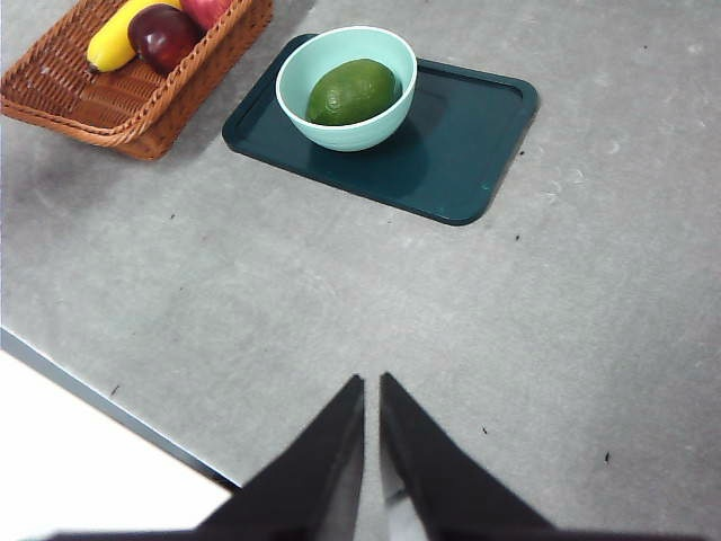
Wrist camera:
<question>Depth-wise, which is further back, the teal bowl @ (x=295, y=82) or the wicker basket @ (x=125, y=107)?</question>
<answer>The wicker basket is the more distant one.</answer>
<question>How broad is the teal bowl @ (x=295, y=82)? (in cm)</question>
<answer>11.7 centimeters or so.</answer>
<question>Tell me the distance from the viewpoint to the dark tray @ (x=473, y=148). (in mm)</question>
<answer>The depth is 444 millimeters.</answer>
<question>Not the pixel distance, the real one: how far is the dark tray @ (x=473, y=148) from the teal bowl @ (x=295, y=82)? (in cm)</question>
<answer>approx 16.7 centimeters</answer>
